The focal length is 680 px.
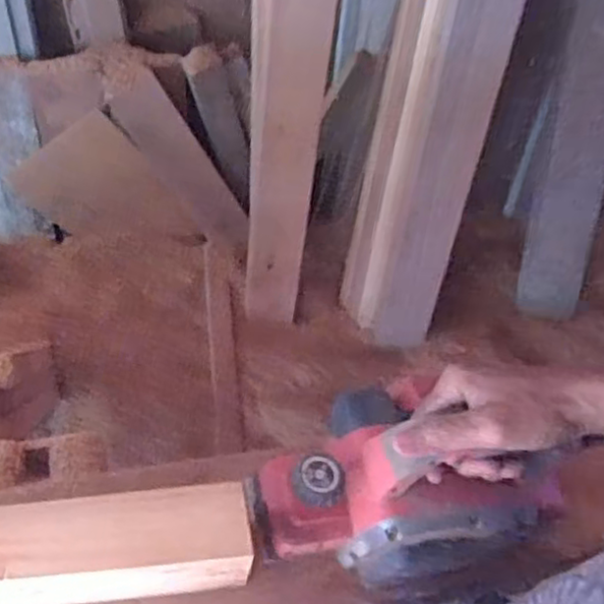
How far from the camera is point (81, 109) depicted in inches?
49.32

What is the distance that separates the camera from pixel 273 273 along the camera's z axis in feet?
4.832

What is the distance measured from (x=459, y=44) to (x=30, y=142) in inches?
32.10

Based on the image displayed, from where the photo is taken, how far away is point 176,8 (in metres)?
1.292

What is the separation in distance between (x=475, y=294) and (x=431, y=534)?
1087 mm

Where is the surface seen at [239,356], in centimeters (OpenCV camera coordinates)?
(-13.7, 10.9, 140.3)

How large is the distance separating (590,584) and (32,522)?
0.353m

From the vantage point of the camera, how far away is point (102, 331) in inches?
52.32

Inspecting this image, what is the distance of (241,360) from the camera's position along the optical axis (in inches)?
55.07

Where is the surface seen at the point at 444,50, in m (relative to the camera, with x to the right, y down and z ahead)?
(0.230, -0.430, 1.196)

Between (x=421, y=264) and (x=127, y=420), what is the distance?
687 millimetres

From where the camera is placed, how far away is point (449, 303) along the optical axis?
5.226 ft

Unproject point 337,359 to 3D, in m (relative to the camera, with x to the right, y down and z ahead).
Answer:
(0.061, 0.114, 1.449)

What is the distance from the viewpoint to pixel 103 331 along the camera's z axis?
1.332 meters

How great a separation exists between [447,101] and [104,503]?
1017 millimetres

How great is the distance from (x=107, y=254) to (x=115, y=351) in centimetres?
27.4

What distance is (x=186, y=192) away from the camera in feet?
4.753

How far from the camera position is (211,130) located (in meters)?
1.389
